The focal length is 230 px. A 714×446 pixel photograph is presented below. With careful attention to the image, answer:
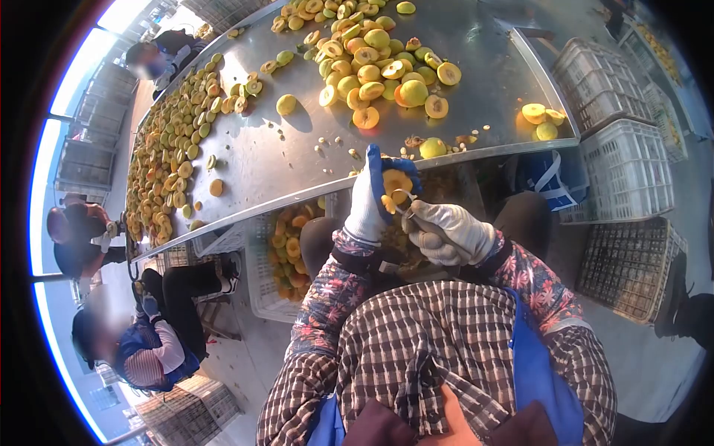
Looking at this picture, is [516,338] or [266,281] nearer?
[516,338]

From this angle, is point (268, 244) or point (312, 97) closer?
point (312, 97)

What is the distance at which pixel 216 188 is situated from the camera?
59.6cm

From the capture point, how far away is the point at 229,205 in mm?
600

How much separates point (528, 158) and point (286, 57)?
0.886 metres

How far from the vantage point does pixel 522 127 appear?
0.449 metres

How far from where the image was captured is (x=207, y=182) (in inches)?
24.70

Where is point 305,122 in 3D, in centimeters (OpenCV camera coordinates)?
(-20.0, -29.4, 54.9)

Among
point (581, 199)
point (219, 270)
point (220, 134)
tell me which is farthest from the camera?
point (219, 270)

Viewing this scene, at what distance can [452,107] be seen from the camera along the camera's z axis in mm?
483

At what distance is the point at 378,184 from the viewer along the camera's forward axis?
0.327 meters

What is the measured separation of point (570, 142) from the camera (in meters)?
0.374

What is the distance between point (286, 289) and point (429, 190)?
25.70 inches

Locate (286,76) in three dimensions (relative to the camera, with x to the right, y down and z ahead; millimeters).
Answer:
(-304, -509, 580)

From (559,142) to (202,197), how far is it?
1093 mm

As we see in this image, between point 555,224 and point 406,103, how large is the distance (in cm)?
80.4

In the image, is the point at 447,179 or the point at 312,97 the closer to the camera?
the point at 312,97

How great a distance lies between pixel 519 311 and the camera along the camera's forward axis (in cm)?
23.8

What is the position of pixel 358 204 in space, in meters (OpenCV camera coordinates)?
(-0.030, -0.039, 0.335)

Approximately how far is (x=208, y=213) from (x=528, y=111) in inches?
39.47

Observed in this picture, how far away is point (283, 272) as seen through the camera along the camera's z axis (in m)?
0.832

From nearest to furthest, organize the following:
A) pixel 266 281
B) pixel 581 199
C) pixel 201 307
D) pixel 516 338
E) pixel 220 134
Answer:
pixel 516 338 → pixel 581 199 → pixel 220 134 → pixel 266 281 → pixel 201 307

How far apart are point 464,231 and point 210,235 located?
1.100 metres
